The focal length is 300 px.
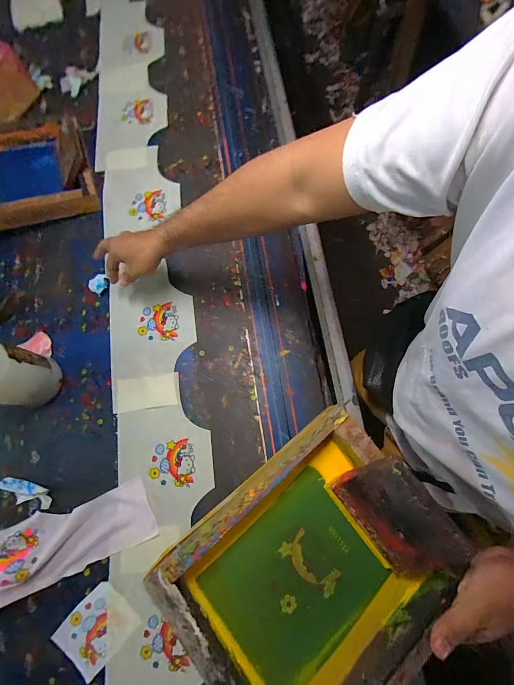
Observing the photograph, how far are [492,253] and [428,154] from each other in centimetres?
8.6

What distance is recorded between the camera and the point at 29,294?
61.3cm

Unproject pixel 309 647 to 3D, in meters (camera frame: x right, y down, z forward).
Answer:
(0.058, 0.339, 0.315)

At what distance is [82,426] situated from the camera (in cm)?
54.3

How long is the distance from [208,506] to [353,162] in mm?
521

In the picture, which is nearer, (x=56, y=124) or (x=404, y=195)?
(x=404, y=195)

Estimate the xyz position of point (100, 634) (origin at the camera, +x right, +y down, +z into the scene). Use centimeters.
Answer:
(-24.8, 46.3, 45.4)

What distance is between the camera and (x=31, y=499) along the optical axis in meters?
0.506

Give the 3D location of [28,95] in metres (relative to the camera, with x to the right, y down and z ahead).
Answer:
(-0.519, -0.557, 0.702)

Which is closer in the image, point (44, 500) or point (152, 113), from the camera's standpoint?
point (44, 500)

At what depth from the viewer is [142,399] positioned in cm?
55.1

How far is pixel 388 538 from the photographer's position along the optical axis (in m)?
0.319

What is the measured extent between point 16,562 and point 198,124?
0.941 m

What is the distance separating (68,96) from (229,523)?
0.998 m

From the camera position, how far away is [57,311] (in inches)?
23.67

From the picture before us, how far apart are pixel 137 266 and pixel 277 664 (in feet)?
1.796

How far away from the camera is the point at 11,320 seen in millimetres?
594

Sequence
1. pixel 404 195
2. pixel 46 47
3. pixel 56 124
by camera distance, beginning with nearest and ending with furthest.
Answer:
1. pixel 404 195
2. pixel 56 124
3. pixel 46 47

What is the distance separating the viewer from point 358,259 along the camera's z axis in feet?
4.990

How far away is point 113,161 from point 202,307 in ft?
1.301

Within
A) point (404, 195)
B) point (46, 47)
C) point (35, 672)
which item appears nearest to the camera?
point (404, 195)

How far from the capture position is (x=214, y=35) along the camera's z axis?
2.563 ft

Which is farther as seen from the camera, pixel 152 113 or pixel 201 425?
pixel 152 113
